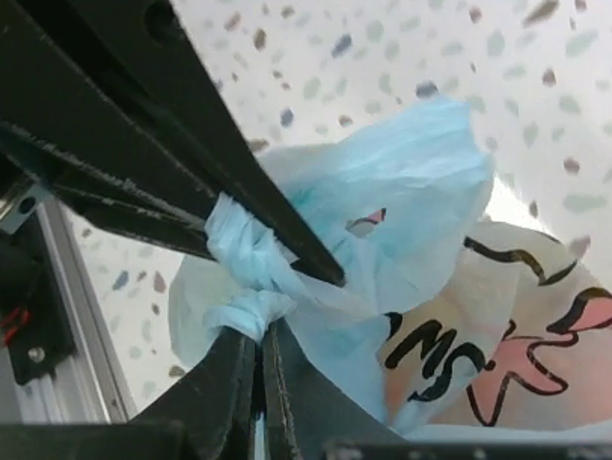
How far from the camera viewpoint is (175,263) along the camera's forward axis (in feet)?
1.620

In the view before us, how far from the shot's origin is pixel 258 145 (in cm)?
49.5

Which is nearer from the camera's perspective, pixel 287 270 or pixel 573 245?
pixel 287 270

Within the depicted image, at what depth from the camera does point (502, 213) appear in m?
0.389

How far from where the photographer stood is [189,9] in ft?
1.936

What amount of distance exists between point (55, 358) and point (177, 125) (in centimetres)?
44.1

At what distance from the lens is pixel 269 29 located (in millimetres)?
533

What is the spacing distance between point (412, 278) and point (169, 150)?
0.081m

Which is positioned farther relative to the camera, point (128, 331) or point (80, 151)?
point (128, 331)

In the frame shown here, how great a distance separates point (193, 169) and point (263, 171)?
17 millimetres

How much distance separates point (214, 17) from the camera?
0.570 meters

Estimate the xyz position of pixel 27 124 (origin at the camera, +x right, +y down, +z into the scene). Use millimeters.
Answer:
(-55, -21, 114)

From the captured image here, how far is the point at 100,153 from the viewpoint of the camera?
12.5 cm

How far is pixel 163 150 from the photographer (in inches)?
5.20

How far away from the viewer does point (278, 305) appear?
137 millimetres

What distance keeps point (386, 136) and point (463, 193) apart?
0.085ft

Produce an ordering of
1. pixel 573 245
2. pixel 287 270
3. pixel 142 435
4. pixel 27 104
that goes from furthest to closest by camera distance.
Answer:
pixel 573 245
pixel 287 270
pixel 27 104
pixel 142 435

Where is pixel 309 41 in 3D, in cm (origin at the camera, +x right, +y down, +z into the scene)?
(0.2, -15.8, 50.8)

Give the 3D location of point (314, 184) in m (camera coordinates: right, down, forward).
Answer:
(0.002, -0.012, 0.162)

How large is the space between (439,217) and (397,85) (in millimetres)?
313

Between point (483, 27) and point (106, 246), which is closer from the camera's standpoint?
point (483, 27)

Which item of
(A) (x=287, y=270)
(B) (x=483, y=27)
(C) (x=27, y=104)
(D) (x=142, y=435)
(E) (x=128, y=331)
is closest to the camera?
(D) (x=142, y=435)

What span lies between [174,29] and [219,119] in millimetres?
22
